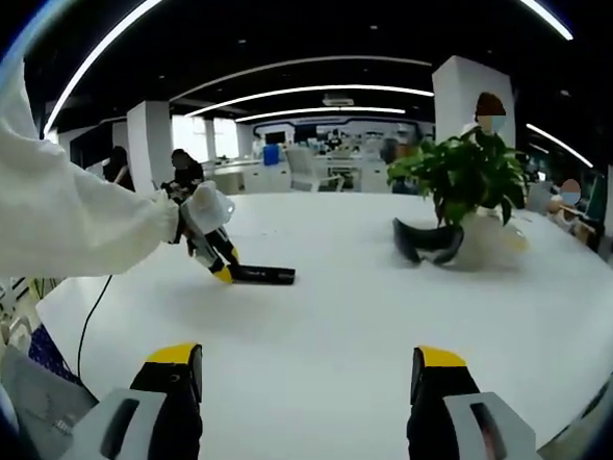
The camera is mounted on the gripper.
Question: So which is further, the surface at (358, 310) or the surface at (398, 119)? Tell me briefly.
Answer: The surface at (398, 119) is farther.

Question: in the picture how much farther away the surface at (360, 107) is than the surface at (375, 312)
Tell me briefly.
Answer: by 4.18 m

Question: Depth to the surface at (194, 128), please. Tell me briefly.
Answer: About 4.17 m.

